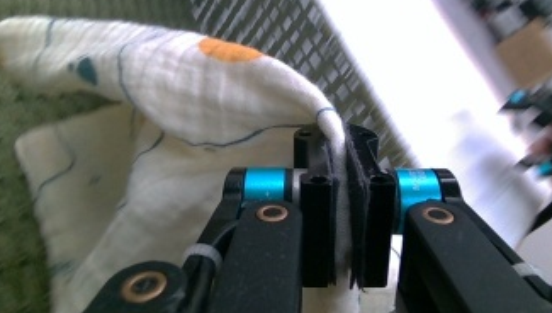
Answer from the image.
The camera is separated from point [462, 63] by 26.1 in.
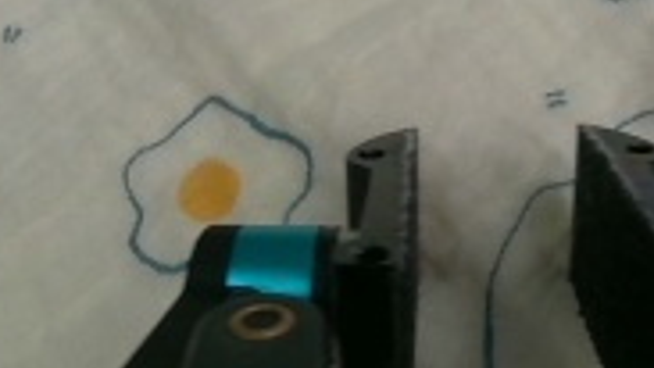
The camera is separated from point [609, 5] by 4.9 in.
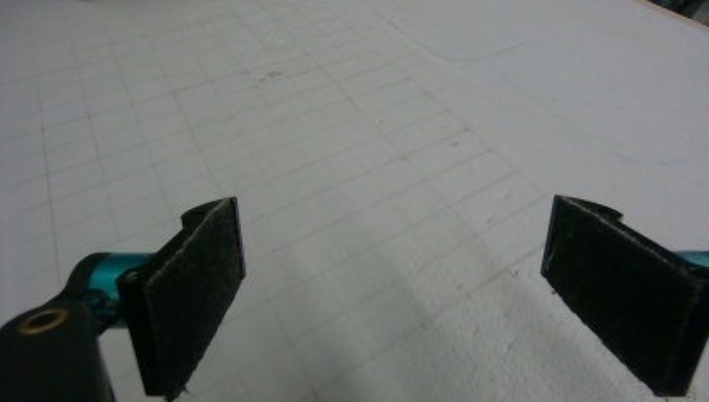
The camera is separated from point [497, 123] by 8.7 in.
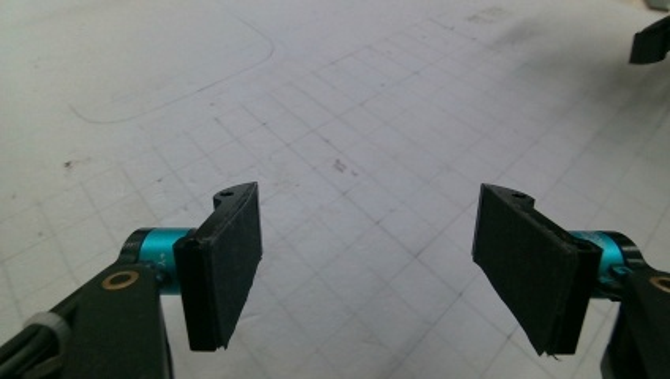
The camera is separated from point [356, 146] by 8.0 in.
